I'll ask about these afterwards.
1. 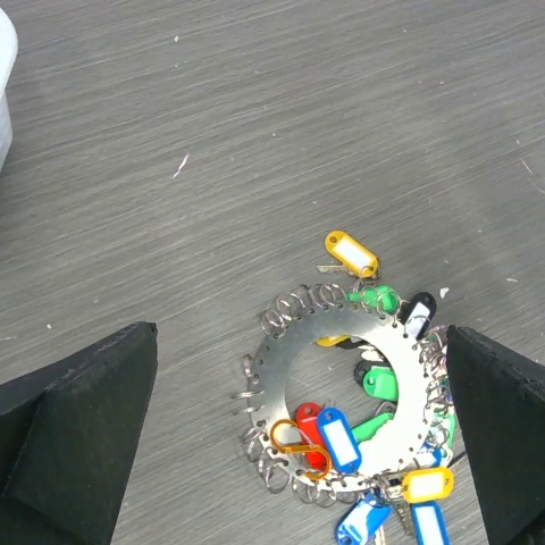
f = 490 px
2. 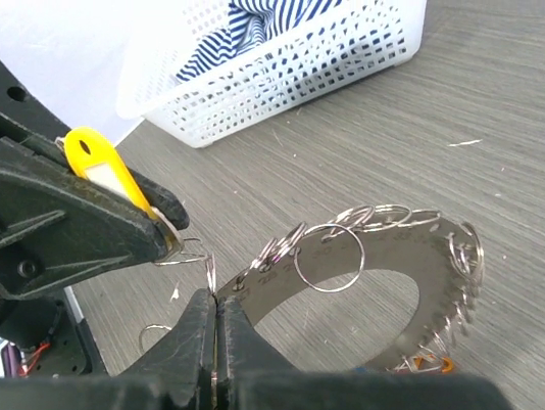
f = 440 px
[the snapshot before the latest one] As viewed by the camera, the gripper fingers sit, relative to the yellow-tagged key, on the left.
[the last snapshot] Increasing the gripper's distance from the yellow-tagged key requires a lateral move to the right.
